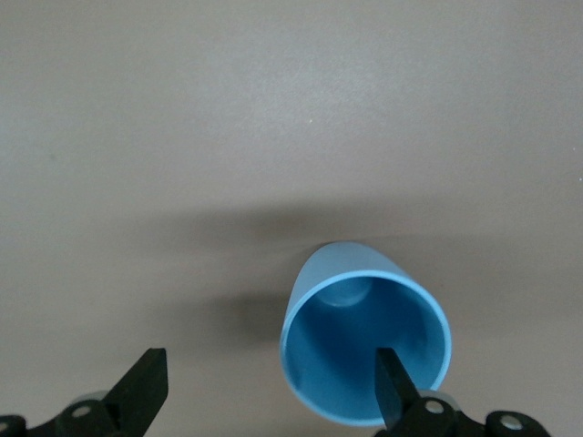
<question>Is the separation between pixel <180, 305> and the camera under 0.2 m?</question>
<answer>nope</answer>
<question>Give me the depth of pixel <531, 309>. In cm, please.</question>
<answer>Roughly 26.6 cm.</answer>
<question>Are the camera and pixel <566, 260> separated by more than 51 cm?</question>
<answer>nope</answer>
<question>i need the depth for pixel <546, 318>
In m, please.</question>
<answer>About 0.268 m from the camera.</answer>
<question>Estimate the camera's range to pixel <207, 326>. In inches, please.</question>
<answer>Around 10.7 in.</answer>
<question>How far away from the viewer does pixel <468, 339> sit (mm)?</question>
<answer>Looks like 272 mm.</answer>
